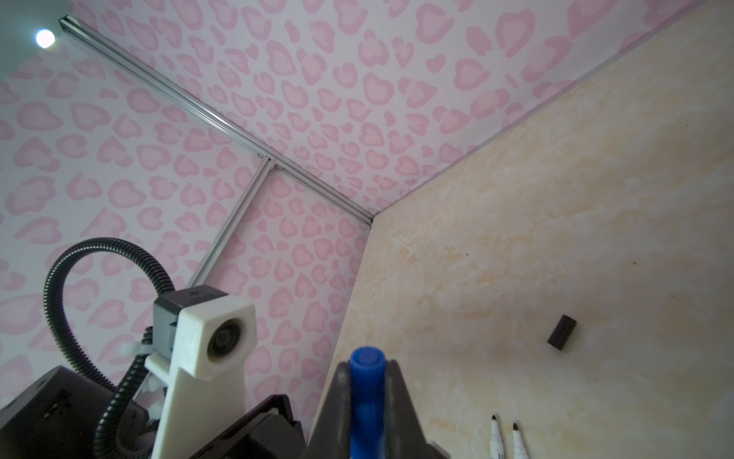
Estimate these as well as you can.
Where does the blue pen cap sit relative to the end effector, in its frame, along all three axes?

Right by 2mm, then up by 12mm, then back by 1mm.

